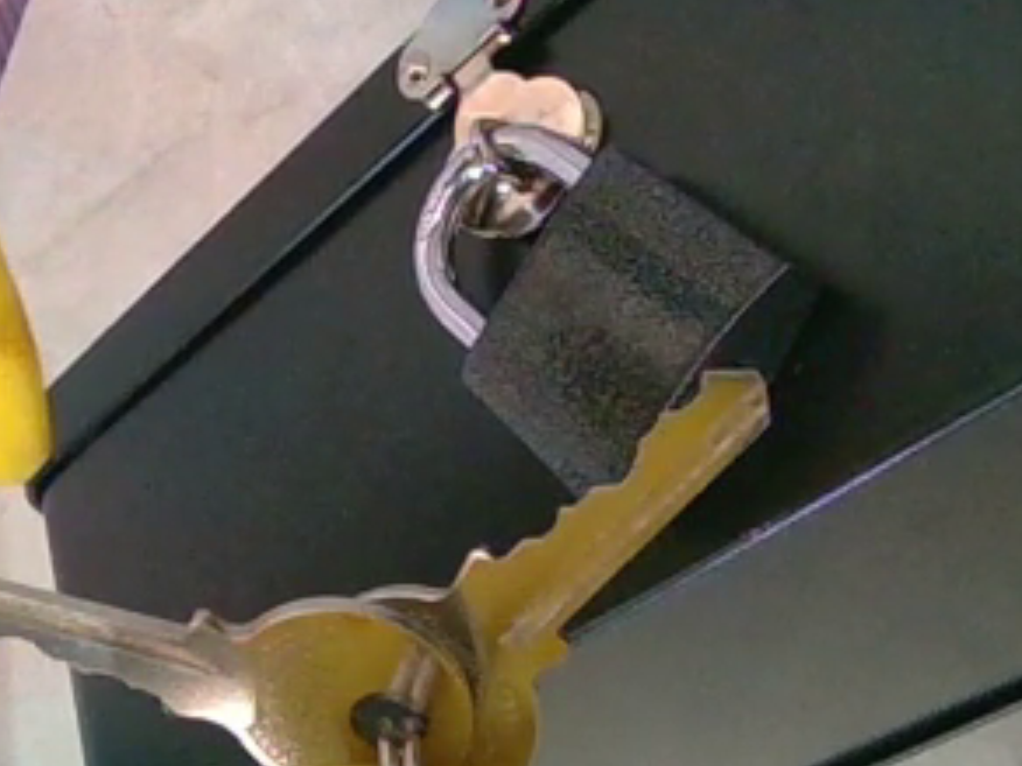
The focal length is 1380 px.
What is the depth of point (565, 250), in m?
0.147
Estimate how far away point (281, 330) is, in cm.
19.9
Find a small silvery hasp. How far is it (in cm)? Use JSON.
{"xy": [460, 36], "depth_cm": 17.8}
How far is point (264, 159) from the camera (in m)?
0.517
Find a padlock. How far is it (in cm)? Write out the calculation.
Pixel: (628, 320)
Opposite edges: (485, 401), (683, 189)
Span in pixels = √((683 - 485)² + (401 - 189)²) = 290 px
Physical span ≈ 3.1 cm
Distance from the camera = focal length × physical span / span in pixels = 1380 × 3.1 / 290 = 14.8 cm
